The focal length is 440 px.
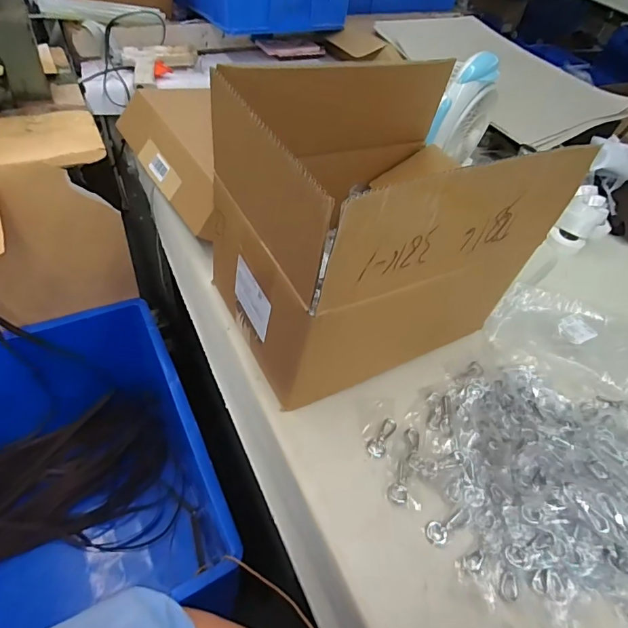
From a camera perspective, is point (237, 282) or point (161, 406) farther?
point (161, 406)

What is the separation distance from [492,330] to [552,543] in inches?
12.41

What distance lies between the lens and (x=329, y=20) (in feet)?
3.644

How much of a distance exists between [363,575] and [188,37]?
3.950ft

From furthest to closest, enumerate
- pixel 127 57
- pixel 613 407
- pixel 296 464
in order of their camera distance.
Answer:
pixel 127 57 > pixel 613 407 > pixel 296 464

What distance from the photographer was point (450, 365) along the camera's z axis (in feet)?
2.107

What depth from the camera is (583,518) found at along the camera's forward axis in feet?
1.582

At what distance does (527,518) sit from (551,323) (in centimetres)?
34.1

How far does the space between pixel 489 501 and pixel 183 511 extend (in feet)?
2.840

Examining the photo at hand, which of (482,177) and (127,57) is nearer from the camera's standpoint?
(482,177)

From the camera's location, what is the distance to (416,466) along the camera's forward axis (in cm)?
53.5

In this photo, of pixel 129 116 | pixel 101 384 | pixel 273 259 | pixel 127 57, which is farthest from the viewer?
pixel 101 384

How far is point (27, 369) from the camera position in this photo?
1.026 meters

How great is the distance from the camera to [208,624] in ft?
1.149

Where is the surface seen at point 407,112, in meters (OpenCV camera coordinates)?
(0.137, -0.296, 0.646)

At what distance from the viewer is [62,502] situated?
1091mm

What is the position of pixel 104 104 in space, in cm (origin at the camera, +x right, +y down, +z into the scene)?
(-46.1, -46.1, 96.3)

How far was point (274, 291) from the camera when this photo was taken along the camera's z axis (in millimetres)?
477

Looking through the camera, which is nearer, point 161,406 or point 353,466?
point 353,466

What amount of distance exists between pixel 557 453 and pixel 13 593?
1.148 m

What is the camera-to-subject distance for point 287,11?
105.0 centimetres

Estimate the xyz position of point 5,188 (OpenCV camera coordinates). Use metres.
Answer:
(-0.511, -0.207, 0.727)

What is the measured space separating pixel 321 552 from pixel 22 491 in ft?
3.181
